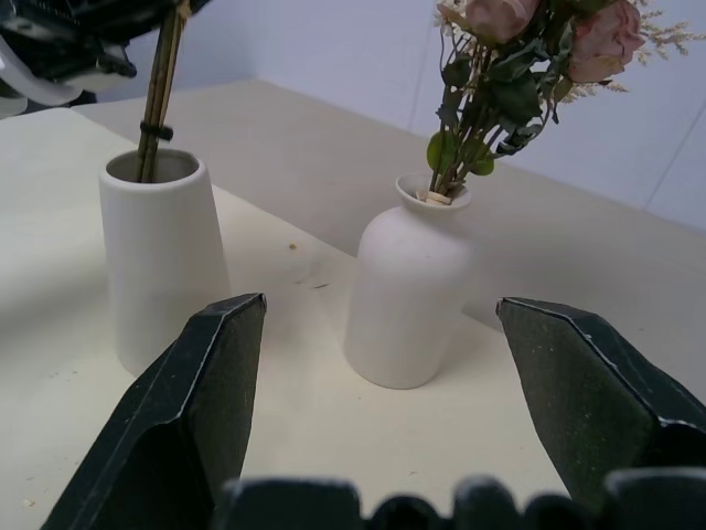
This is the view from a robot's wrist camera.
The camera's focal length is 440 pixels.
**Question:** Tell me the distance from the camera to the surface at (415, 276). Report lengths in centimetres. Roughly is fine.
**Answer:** 26

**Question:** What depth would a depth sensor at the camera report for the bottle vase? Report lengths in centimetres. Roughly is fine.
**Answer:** 26

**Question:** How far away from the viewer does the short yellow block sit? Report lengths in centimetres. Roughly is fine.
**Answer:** Can't see any short yellow block.

